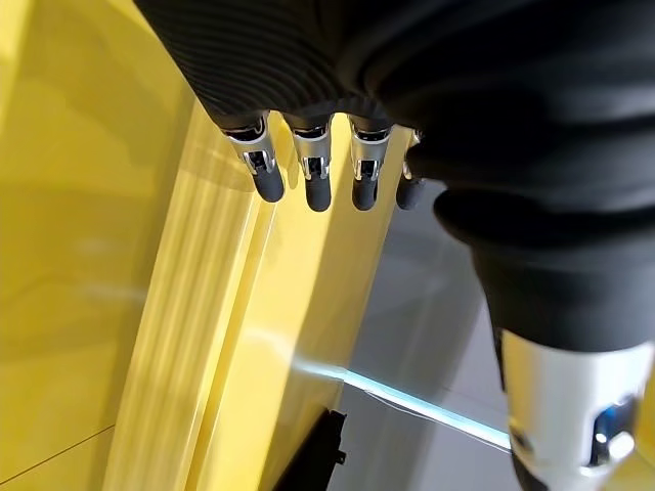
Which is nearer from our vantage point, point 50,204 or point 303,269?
point 303,269

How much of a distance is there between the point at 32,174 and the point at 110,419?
303mm

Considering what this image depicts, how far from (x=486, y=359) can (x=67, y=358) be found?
0.688 meters

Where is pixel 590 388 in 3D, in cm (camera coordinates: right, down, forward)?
(4.7, 2.3, 5.9)

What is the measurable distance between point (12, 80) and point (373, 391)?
734mm

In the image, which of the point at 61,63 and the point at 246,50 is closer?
the point at 246,50

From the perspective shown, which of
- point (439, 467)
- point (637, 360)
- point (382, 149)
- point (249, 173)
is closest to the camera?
point (637, 360)

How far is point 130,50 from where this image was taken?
30.7cm

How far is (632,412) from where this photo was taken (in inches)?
2.48

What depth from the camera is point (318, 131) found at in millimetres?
127

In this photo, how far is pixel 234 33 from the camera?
0.065 metres

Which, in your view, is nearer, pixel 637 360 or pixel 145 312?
pixel 637 360

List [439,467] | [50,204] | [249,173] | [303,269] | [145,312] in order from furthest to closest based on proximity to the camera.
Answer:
[439,467], [50,204], [303,269], [145,312], [249,173]

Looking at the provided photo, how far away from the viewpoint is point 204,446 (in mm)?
192

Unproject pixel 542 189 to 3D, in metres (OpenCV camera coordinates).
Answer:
(0.031, -0.011, 0.048)

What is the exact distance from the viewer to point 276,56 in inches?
2.73

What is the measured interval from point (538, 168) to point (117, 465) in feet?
0.910

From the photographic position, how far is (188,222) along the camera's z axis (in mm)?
179

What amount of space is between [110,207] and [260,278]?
24.8 cm

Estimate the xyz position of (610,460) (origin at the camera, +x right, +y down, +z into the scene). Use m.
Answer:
(0.057, 0.041, 0.066)

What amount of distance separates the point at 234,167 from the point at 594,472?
0.572ft

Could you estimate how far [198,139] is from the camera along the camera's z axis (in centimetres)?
17.5

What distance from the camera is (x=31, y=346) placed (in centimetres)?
29.3
